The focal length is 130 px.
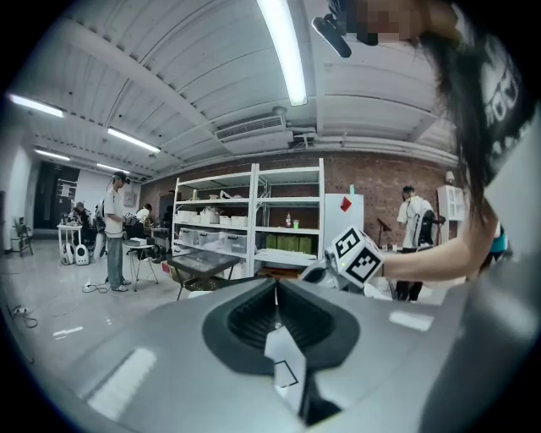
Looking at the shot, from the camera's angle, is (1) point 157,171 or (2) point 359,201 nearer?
(2) point 359,201

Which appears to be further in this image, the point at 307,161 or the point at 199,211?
the point at 199,211

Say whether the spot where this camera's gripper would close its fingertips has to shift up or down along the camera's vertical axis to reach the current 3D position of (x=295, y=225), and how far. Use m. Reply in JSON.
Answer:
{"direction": "down", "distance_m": 0.085}

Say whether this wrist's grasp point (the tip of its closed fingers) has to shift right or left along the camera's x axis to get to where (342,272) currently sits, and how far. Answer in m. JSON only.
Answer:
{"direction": "right", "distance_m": 0.109}

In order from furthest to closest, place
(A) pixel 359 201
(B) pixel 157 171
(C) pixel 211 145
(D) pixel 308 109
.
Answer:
1. (B) pixel 157 171
2. (C) pixel 211 145
3. (D) pixel 308 109
4. (A) pixel 359 201

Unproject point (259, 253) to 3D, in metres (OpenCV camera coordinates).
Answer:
(-0.193, 0.572, 1.888)

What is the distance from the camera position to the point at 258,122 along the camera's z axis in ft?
5.832

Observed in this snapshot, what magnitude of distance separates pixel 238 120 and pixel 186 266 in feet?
7.963

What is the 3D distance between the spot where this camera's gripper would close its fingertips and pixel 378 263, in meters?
0.187

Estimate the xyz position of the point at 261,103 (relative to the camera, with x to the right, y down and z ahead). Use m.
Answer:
(-0.160, -1.628, 1.499)

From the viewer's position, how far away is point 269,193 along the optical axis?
2450mm

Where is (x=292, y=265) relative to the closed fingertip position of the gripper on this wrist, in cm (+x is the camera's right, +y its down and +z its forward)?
(34.9, 83.6, 204.2)

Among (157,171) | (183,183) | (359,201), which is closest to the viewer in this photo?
(359,201)

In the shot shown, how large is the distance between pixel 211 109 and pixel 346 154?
2543 mm

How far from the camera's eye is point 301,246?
6.186 ft

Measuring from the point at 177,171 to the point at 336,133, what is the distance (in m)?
4.498

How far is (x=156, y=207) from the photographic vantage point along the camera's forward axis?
3.766m

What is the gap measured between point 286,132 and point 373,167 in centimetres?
174.2

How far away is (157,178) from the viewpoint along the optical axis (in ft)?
12.653

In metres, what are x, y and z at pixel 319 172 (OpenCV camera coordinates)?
(0.639, -0.590, 1.620)

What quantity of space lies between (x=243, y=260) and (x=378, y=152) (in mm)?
3218

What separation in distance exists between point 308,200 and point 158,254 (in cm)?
346.3

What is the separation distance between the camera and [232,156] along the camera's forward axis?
8.933 ft

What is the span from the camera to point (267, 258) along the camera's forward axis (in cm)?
175.6

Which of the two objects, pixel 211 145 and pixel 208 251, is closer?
pixel 208 251

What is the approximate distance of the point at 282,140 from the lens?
2.115 meters

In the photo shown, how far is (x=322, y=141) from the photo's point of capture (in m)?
1.936
